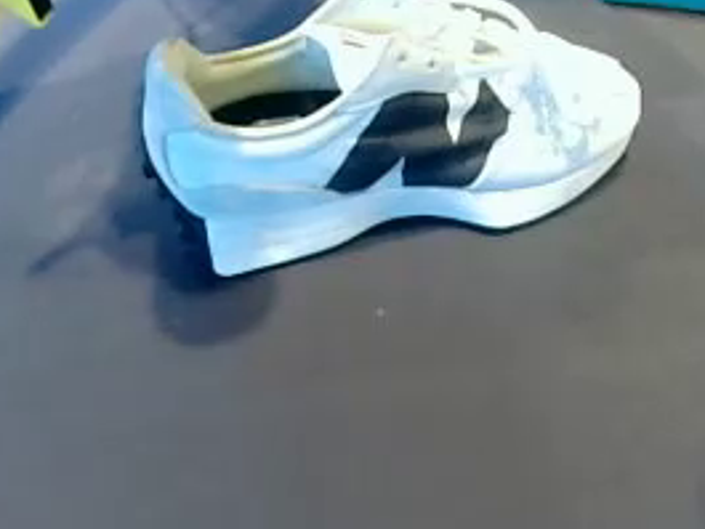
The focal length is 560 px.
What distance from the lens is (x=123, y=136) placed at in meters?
0.387

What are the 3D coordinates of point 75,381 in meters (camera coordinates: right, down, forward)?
(-0.151, 0.059, 0.274)

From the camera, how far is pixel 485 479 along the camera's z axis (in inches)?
9.10

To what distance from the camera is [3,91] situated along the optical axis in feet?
1.525

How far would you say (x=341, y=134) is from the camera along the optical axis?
24.7 centimetres

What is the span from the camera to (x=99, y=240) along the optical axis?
12.99 inches

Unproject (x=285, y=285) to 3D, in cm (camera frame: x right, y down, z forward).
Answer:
(-3.5, 1.1, 29.7)

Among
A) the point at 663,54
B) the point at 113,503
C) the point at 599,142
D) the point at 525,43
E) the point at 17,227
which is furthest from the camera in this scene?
the point at 663,54

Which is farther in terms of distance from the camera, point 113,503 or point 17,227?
point 17,227

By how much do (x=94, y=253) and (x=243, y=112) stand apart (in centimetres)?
13.1

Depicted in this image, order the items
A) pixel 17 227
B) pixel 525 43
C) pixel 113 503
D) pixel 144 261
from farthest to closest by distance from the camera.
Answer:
1. pixel 17 227
2. pixel 144 261
3. pixel 525 43
4. pixel 113 503

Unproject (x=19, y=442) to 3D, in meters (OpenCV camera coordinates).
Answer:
(-0.182, 0.090, 0.255)

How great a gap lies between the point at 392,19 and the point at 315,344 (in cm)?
17.2

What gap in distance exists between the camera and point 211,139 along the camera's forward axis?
0.239 m

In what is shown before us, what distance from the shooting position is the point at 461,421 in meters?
0.248

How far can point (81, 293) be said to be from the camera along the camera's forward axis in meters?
0.307

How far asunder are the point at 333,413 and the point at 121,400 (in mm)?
112

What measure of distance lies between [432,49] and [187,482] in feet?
0.755

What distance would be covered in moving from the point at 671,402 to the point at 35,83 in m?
0.564

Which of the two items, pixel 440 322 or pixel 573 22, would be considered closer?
pixel 440 322

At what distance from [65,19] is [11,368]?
0.444 meters

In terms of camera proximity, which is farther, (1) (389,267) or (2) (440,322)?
(1) (389,267)

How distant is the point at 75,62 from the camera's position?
1.534ft
